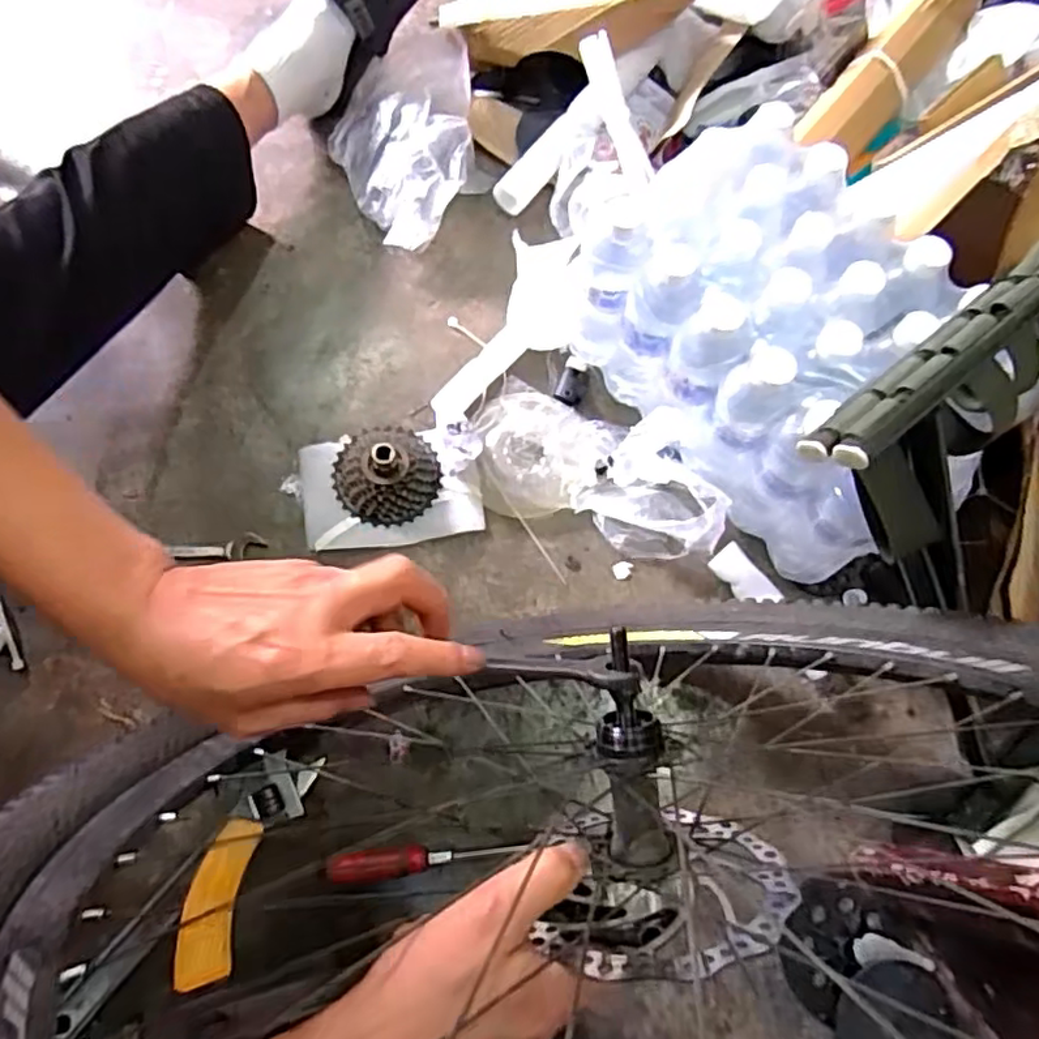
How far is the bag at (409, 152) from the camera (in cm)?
85.1
